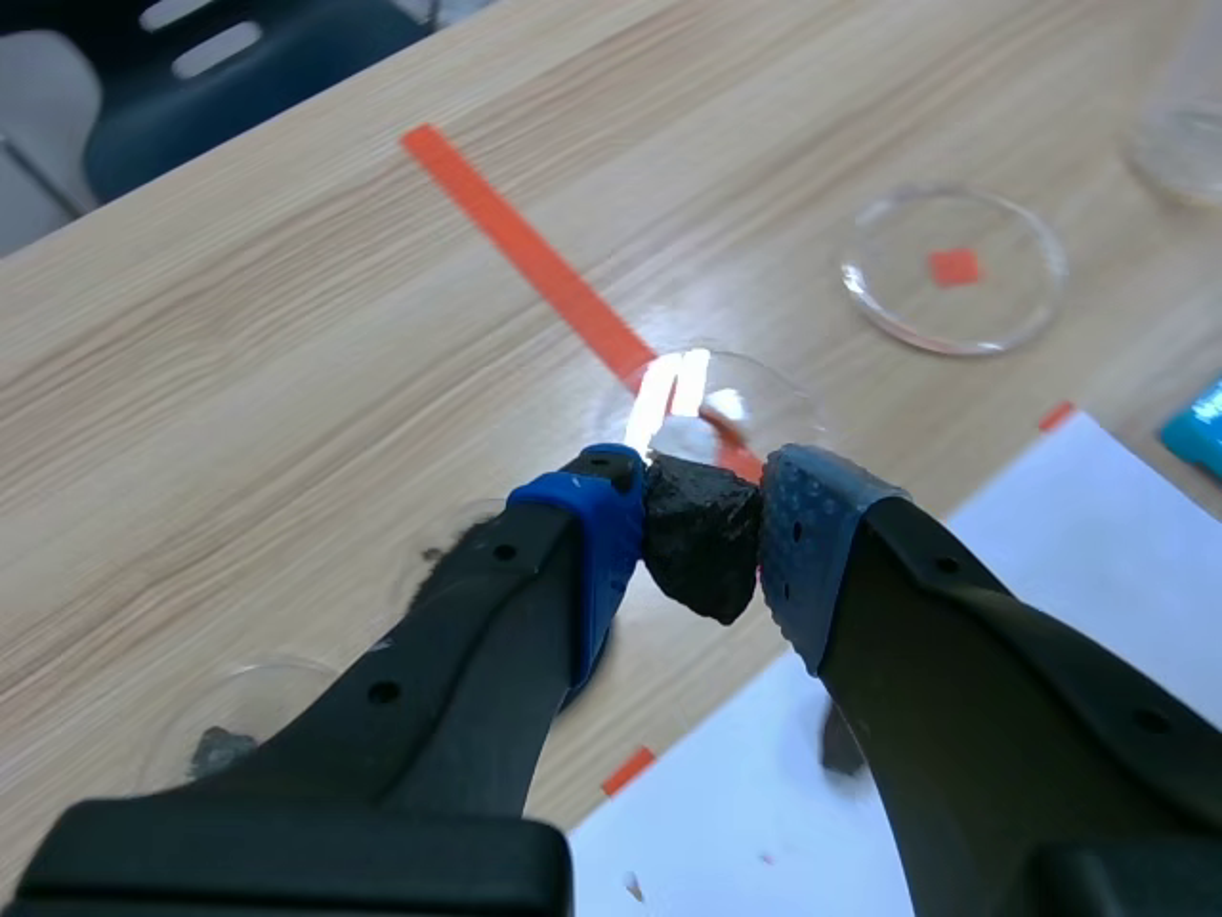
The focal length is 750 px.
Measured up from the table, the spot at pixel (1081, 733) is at 19.5 cm.
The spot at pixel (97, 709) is 0.0 cm above the table.
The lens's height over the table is 27.1 cm.
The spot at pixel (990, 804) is 17.8 cm above the table.
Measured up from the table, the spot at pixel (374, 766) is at 20.1 cm.
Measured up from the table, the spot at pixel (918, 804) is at 16.2 cm.
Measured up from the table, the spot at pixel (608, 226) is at 0.0 cm.
